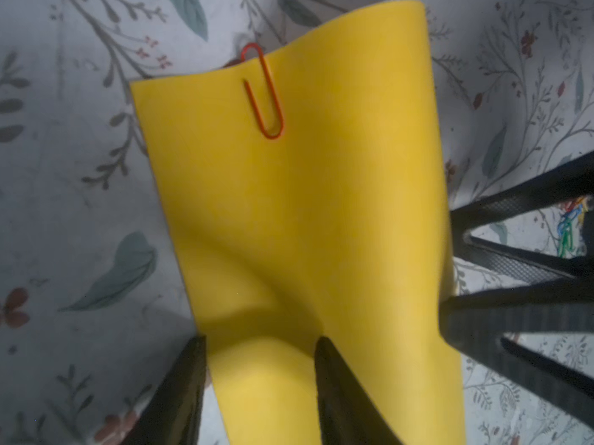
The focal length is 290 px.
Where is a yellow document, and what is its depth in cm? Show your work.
Pixel: (309, 218)
Edges: (176, 252), (448, 220)
Apparent size = sqrt((448 - 176)^2 + (252 - 220)^2) = 274 px
True size ≈ 9.1 cm
Distance from the camera = focal length * true size / apparent size = 290 * 9.1 / 274 = 9.6 cm
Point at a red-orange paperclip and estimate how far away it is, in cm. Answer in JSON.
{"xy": [253, 45], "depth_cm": 9.4}
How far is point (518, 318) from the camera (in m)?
0.086
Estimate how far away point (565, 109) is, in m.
0.182
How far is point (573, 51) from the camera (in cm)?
17.8
